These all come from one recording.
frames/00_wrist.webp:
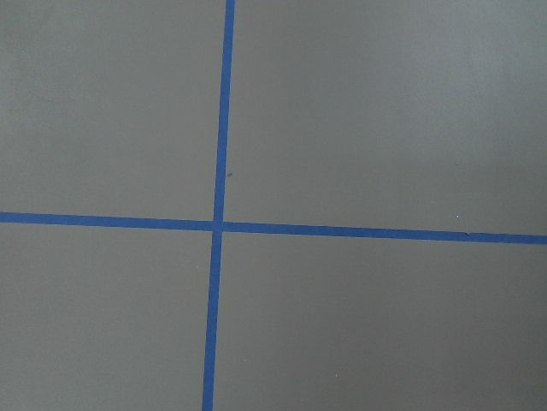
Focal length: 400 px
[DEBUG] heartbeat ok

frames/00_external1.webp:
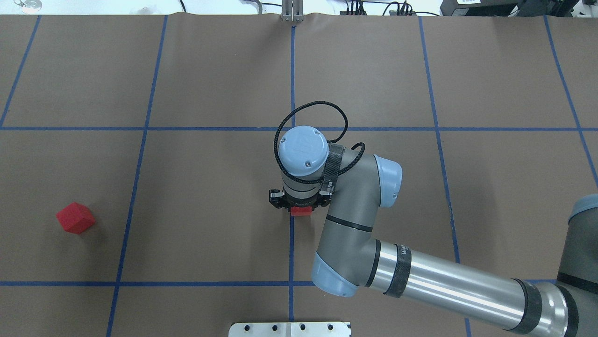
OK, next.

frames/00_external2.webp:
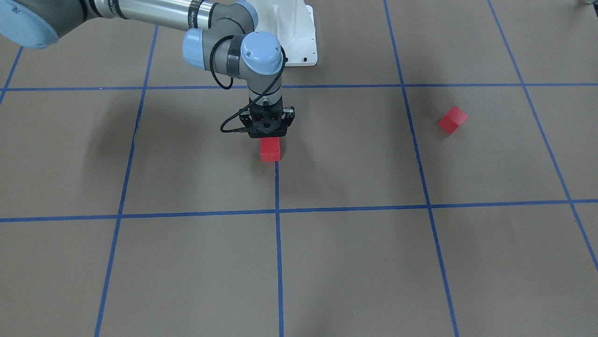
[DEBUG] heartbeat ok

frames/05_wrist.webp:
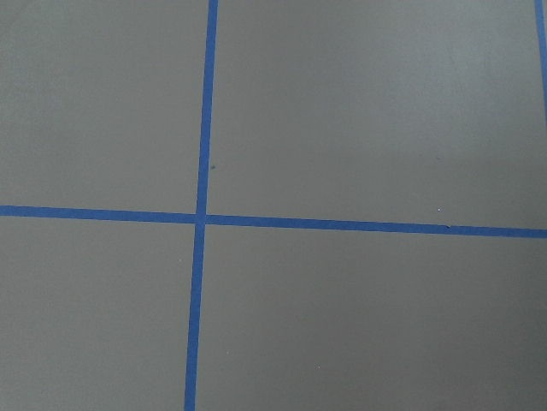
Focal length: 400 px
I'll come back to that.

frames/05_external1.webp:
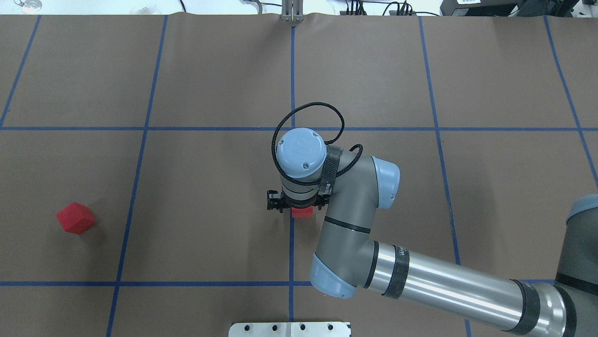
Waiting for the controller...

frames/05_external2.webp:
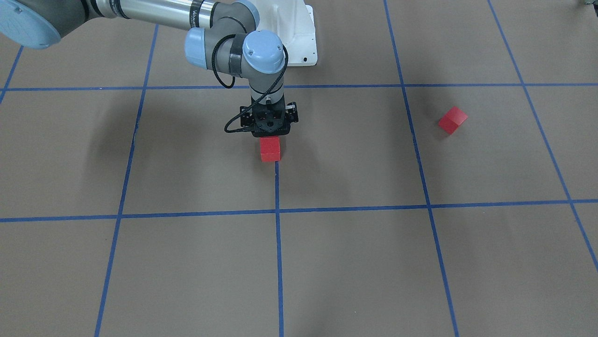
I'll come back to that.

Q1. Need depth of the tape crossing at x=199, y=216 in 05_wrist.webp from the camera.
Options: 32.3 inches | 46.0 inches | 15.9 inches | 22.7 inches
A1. 15.9 inches

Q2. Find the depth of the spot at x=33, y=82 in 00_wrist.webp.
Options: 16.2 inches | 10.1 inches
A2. 16.2 inches

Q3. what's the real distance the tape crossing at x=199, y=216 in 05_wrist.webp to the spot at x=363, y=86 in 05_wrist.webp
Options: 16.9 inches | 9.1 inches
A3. 9.1 inches

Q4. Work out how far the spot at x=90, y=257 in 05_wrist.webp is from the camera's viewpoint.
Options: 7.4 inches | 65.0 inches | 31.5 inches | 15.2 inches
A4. 15.2 inches

